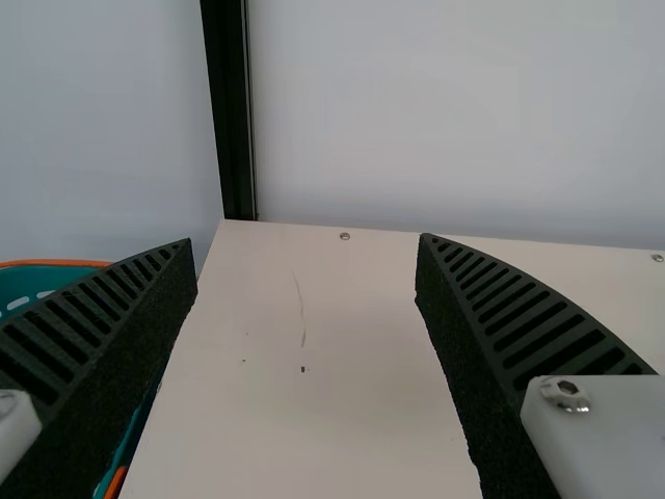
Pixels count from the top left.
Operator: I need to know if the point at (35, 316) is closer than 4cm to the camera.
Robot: No.
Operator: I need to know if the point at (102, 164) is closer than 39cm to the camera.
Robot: No.
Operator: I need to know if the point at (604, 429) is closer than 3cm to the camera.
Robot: No.
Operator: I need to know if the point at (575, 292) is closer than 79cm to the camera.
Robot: Yes.
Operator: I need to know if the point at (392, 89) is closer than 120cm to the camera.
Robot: Yes.
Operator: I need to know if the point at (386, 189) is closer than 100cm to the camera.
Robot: Yes.
